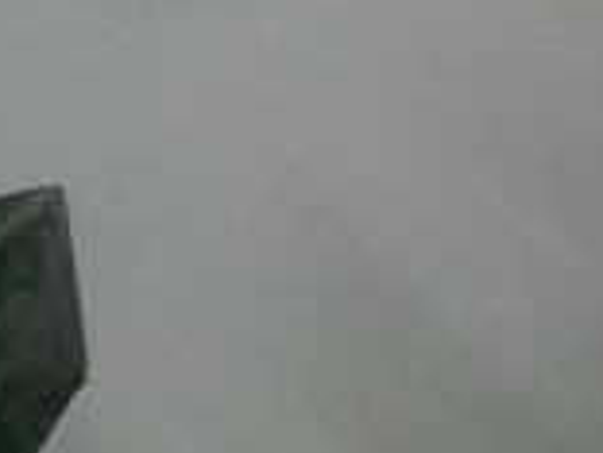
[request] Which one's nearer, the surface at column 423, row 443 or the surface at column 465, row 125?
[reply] the surface at column 423, row 443
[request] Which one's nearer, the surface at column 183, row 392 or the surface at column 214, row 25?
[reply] the surface at column 183, row 392
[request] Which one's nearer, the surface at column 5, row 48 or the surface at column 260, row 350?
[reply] the surface at column 260, row 350
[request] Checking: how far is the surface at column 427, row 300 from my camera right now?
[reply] roughly 14.1 cm
